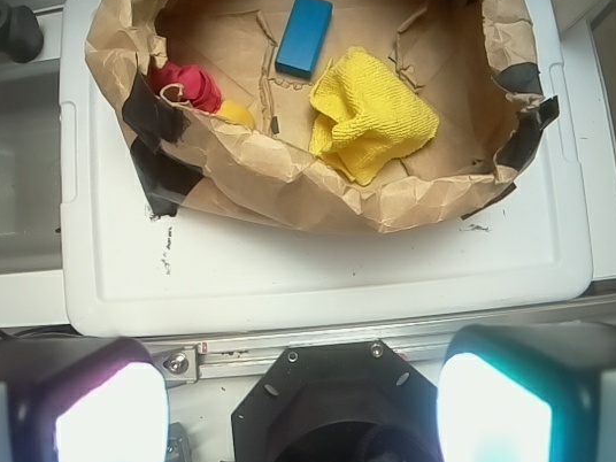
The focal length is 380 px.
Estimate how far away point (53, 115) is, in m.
0.35
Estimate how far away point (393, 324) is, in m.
0.30
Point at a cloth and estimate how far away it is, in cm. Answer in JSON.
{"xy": [370, 115], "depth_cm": 24.2}
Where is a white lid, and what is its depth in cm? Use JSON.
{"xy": [321, 268], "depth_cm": 30.1}
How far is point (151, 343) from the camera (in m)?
0.30
